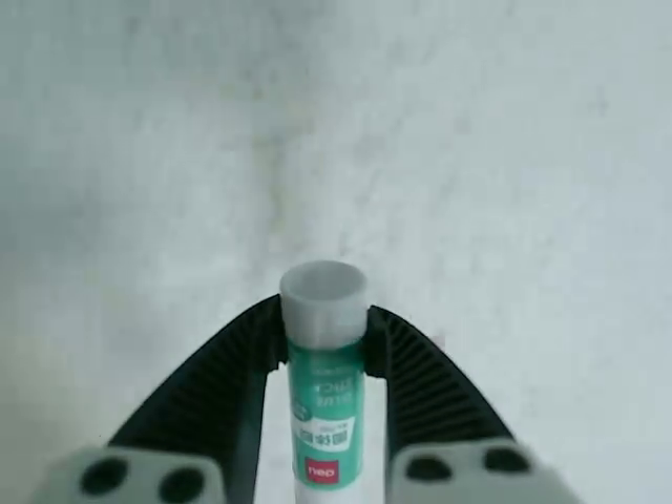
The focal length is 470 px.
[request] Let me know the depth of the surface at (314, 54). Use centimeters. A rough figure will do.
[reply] 20
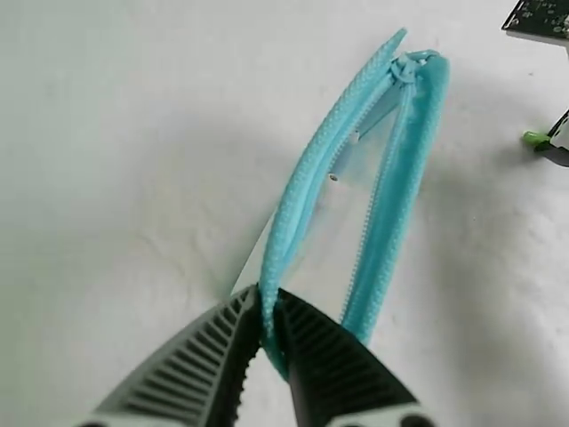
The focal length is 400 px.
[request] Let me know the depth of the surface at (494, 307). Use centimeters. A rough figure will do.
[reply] 29
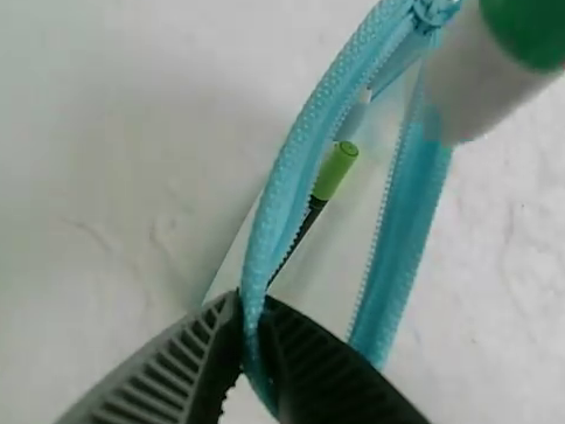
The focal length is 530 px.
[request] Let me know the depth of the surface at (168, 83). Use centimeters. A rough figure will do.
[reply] 34
